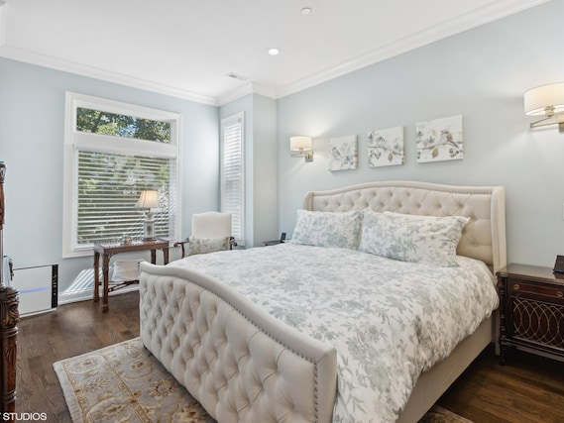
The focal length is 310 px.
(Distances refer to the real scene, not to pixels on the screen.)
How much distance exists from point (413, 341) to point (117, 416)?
1662mm

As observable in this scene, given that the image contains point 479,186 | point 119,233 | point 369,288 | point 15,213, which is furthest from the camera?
point 119,233

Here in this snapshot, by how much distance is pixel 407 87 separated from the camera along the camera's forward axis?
10.5 ft

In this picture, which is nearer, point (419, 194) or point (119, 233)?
point (419, 194)

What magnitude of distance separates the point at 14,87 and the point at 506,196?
499 cm

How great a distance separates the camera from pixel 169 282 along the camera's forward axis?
2006 mm

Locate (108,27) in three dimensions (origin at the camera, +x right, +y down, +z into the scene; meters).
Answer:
(-1.65, -1.75, 2.94)

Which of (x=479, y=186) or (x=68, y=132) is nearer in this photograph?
(x=479, y=186)

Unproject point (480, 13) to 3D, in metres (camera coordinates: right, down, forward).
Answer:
(1.72, -1.72, 2.66)

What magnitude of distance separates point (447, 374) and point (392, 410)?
2.99 ft

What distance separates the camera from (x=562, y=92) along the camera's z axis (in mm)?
2134

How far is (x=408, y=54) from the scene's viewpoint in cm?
320

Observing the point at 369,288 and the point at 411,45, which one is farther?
the point at 411,45

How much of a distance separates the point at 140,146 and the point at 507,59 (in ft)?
13.9

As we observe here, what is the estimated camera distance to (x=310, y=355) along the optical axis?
1048mm

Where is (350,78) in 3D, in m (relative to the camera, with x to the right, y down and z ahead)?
(0.83, -1.61, 3.73)

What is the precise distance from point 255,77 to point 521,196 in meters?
3.31

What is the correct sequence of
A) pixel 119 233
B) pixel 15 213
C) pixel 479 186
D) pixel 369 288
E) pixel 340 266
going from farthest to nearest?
1. pixel 119 233
2. pixel 15 213
3. pixel 479 186
4. pixel 340 266
5. pixel 369 288

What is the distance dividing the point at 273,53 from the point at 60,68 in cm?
250

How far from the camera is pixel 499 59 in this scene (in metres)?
2.62

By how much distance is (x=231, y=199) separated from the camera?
15.9ft

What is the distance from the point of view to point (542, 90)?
219 centimetres

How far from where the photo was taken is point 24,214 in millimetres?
3404
